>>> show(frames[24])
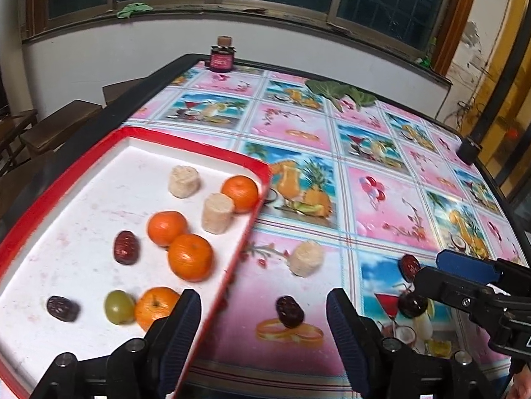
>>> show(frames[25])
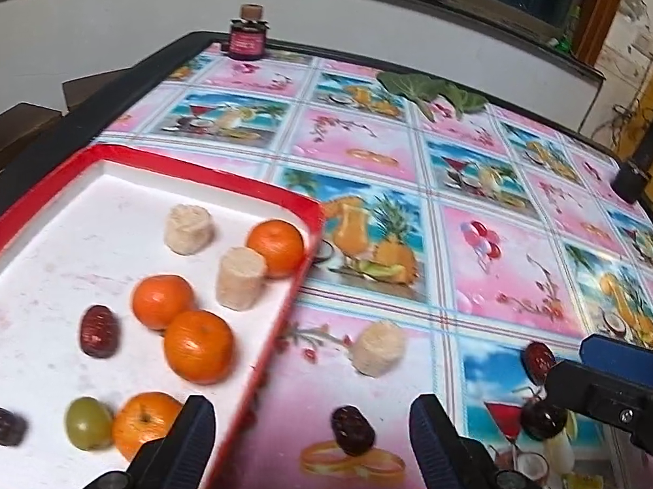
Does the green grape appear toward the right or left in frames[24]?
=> left
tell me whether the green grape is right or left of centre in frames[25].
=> left
